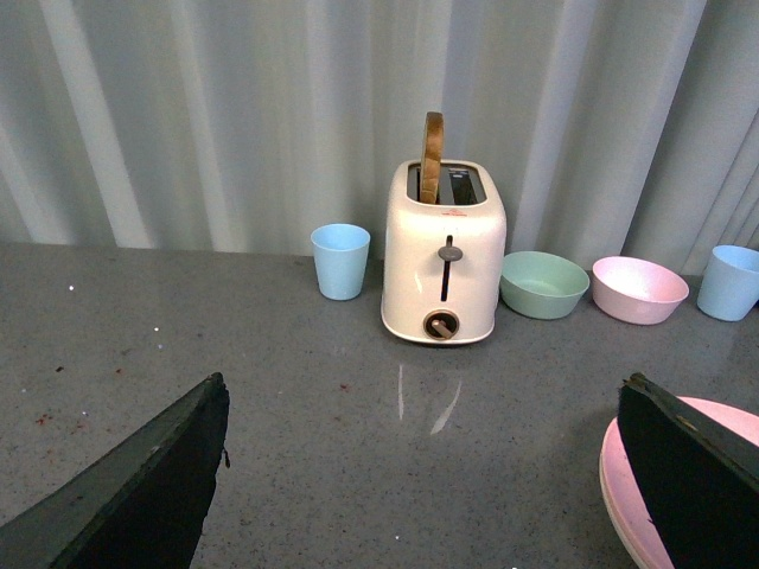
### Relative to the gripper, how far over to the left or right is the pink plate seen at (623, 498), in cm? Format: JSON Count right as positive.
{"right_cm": 18.9}

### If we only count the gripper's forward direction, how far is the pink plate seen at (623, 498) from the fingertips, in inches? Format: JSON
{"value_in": 6.6}

